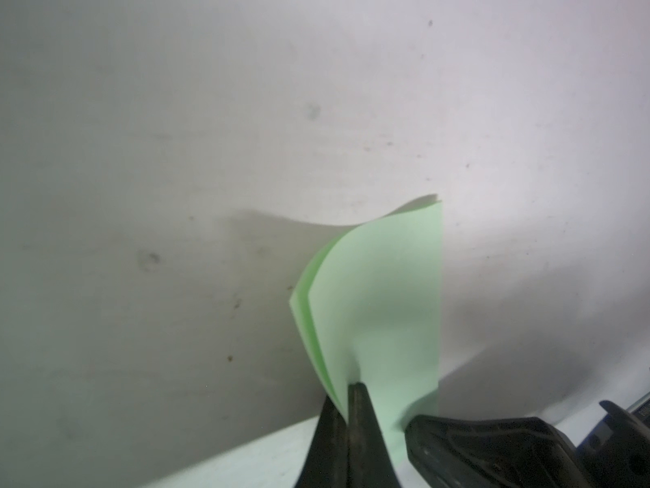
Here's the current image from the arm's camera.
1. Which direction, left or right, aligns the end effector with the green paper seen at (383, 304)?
Should be right.
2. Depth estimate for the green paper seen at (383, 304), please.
That's 0.089 m.
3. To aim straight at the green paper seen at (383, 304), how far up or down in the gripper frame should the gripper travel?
Nudge it 0.030 m up.
